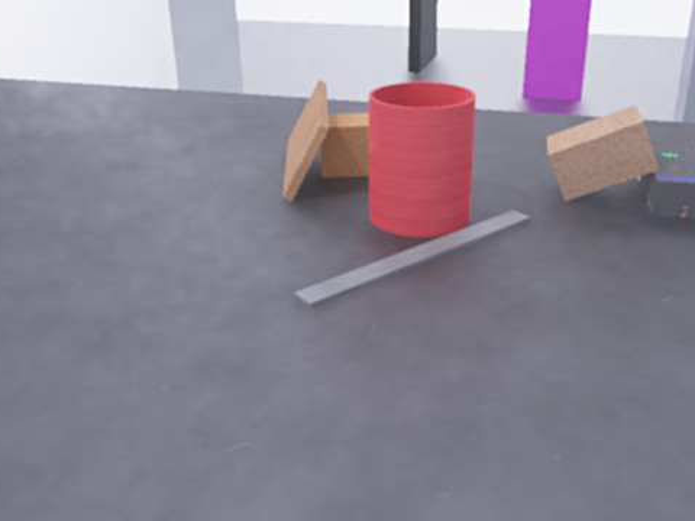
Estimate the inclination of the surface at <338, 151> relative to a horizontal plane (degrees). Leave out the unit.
90
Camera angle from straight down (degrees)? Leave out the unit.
64
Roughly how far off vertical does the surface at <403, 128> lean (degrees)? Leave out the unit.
0
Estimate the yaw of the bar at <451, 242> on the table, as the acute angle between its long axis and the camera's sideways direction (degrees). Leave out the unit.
38
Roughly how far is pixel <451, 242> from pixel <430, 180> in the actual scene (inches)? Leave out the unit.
2.0
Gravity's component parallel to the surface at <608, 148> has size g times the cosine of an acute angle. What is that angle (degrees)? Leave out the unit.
0
